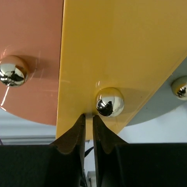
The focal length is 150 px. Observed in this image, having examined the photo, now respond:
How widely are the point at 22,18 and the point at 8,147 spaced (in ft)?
0.303

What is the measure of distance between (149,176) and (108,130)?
7.1 cm

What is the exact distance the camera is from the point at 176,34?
86mm

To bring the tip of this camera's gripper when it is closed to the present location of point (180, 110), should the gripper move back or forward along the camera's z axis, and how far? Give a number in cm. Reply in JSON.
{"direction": "forward", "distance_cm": 7.2}

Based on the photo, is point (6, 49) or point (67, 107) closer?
point (6, 49)

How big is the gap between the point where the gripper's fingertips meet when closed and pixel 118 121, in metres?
0.033

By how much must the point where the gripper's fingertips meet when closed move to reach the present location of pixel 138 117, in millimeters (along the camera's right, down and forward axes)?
(58, 6, 35)

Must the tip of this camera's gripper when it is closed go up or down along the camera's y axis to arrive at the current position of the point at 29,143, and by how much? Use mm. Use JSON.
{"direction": "down", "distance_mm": 222}

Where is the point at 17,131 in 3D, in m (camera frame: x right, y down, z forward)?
(-0.389, 0.194, 0.770)

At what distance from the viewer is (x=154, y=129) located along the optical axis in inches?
10.91

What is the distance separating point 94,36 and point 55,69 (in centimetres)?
5.6

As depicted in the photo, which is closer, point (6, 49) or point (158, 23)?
point (158, 23)

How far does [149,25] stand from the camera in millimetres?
81

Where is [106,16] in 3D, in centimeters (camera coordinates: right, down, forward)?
(0.6, -3.8, 7.6)

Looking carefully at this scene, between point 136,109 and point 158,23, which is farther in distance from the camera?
point 136,109

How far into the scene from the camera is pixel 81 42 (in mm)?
87

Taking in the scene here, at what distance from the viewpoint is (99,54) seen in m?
0.093

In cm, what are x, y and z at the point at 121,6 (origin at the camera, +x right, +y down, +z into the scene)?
(1.3, -4.1, 7.3)

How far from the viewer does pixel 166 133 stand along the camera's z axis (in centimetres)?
24.6

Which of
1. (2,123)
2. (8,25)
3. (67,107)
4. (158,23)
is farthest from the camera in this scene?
(2,123)

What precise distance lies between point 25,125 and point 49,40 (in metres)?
0.789

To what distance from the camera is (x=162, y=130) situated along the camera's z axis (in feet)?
0.843

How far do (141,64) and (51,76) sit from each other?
7.6 cm

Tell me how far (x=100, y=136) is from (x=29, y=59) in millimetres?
81

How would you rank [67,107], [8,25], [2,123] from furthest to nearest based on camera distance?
1. [2,123]
2. [67,107]
3. [8,25]

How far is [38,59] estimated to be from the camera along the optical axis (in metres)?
0.121

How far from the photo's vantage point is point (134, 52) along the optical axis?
0.306 feet
